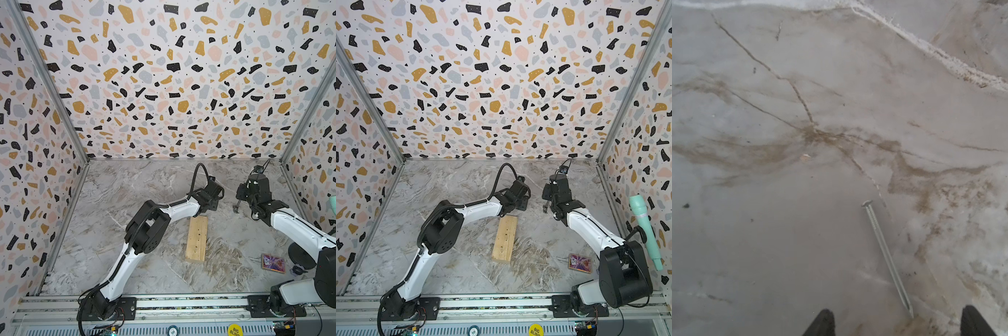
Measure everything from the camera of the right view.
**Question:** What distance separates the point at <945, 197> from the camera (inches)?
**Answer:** 5.1in

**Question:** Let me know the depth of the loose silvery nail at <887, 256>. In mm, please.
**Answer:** 126mm

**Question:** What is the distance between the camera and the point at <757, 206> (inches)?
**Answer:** 5.8in

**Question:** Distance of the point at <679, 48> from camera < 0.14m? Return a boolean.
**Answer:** false

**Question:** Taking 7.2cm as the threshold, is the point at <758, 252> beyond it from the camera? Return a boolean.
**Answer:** true

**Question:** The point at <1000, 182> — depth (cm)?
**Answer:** 12.7cm

